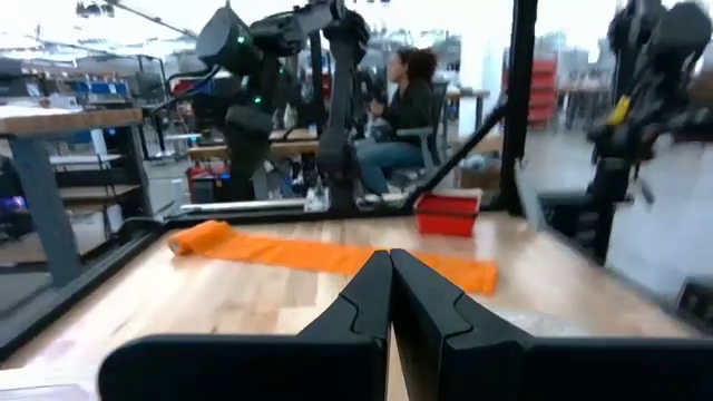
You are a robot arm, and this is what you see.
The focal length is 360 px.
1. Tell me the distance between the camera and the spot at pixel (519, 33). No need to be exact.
Its depth is about 0.7 meters.
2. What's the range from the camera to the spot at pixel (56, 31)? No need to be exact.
I'd say 4.2 meters.
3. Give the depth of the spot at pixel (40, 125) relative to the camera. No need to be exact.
Roughly 1.2 meters.
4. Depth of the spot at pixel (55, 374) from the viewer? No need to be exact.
Its depth is about 0.4 meters.
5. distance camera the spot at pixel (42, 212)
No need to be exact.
Close to 1.3 meters.
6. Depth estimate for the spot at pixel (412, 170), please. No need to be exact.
Roughly 2.3 meters.
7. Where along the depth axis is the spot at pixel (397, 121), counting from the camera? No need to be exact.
About 2.3 meters from the camera.
